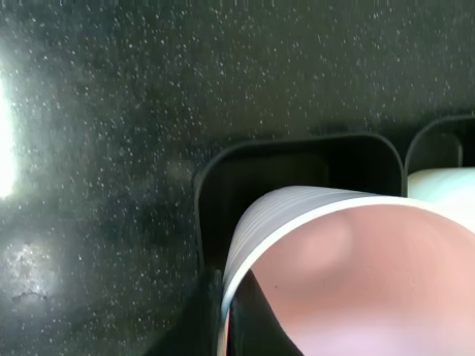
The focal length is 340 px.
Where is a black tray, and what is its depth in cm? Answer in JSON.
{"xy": [351, 161], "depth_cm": 15.8}
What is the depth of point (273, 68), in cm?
16.5
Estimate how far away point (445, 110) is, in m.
0.19
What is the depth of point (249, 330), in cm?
7.0
